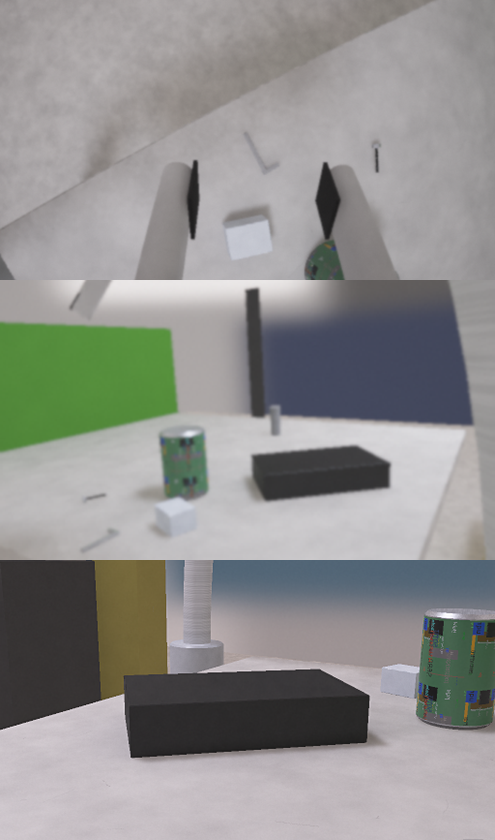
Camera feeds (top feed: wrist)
Operator: how far the block near (247, 237) from the hex key near (258, 157)
(Unit: cm) Tell me briefly.
Robot: 9.2 centimeters or so.
Operator: how far away is pixel (284, 42) from the bolt near (376, 157)
(Unit: cm) Tell me briefly.
Robot: approx 87.4 centimeters
Operator: Find the depth of the hex key near (258, 157). (Unit: cm) Tell me briefly.
Robot: The camera is 39.0 centimeters from the hex key near (258, 157).
Operator: Work out whether the block near (247, 237) or the bolt near (376, 157) is the more distant one. Tell me briefly.
Robot: That would be the bolt.
Operator: Give me the range from the camera to pixel (92, 169). (Unit: cm) Tell me briefly.
Robot: Close to 106.3 centimeters.
Operator: Can you tell how far pixel (494, 90) is from the camera? (Unit: cm) Tell me briefly.
Robot: Somewhere near 48.4 centimeters.
Operator: Checking: how far is pixel (129, 118) from my camera right now? (Unit: cm) Tell me briefly.
Robot: It's 109.2 centimeters away.
